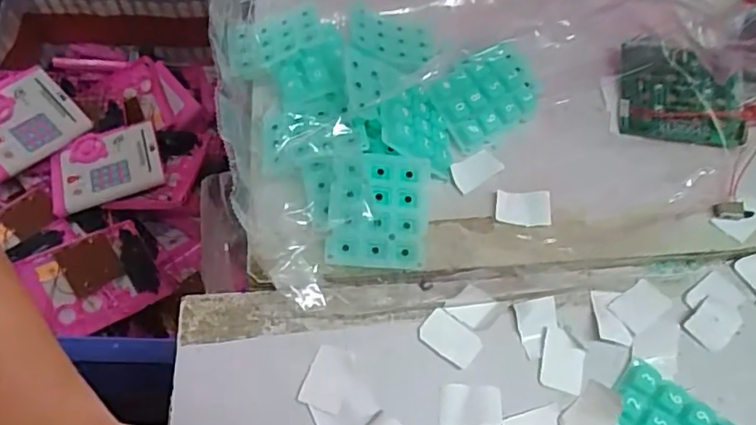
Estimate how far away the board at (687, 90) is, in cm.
36.3
